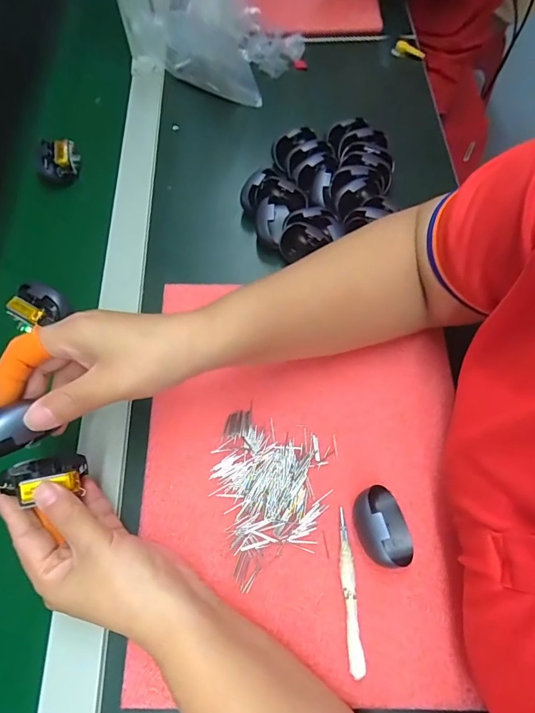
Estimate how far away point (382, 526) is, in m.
0.290
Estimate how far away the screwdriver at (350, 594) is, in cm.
29.9
